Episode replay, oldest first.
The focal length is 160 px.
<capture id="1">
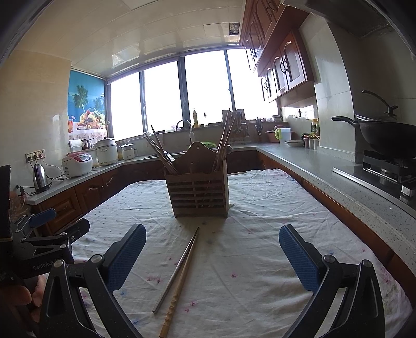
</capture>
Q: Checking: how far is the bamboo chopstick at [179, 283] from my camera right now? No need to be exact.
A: 198 millimeters
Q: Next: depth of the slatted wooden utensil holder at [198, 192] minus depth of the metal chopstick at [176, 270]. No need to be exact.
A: 157 millimeters
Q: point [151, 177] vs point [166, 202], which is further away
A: point [151, 177]
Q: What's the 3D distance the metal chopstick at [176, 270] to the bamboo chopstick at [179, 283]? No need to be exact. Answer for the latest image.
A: 30 millimeters
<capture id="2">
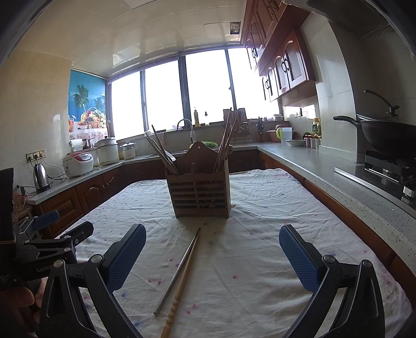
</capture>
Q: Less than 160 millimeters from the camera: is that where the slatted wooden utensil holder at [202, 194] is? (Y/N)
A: N
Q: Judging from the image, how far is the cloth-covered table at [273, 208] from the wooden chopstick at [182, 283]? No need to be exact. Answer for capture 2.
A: 292 millimeters
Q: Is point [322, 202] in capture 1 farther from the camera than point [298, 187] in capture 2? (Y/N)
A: N
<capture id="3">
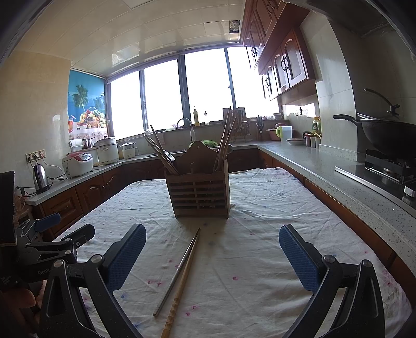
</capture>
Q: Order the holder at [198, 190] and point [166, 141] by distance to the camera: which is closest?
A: the holder at [198, 190]
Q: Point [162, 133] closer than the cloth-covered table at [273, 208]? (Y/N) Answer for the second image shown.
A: N
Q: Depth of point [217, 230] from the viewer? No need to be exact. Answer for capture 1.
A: 339 millimeters
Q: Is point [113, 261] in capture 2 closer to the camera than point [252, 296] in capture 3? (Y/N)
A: Y
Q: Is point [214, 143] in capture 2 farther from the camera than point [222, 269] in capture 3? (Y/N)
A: Y
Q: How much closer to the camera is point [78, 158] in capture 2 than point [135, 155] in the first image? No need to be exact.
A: 887 millimeters
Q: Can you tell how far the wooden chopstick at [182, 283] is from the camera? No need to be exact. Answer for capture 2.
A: 199 millimeters
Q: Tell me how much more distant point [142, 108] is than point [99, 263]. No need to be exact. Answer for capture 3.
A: 2046 millimeters
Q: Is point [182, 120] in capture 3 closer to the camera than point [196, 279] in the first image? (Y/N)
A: N
